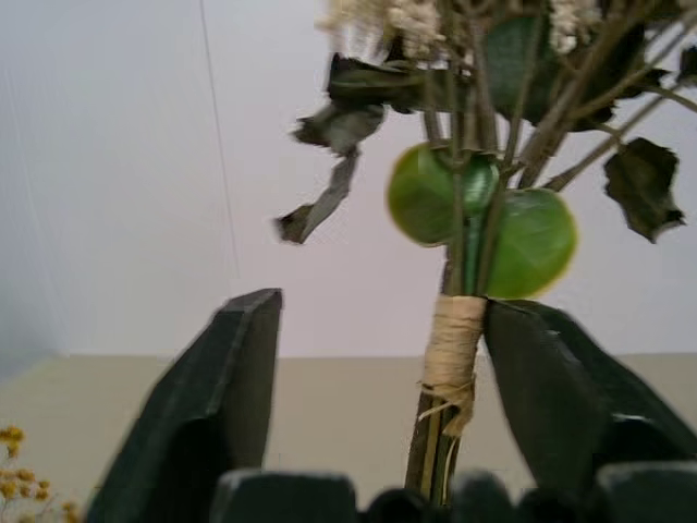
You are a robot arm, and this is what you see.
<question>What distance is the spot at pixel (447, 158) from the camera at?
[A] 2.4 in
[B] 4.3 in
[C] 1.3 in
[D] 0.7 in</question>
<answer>B</answer>
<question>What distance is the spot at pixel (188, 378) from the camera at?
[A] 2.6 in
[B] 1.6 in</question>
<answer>A</answer>
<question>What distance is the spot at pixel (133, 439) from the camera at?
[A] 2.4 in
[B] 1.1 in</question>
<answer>A</answer>
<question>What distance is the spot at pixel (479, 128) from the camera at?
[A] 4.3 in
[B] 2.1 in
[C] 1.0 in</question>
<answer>A</answer>
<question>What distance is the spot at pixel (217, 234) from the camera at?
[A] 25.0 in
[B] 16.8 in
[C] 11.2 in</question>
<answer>A</answer>
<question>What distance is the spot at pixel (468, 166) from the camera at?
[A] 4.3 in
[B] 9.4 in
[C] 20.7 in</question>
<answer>A</answer>
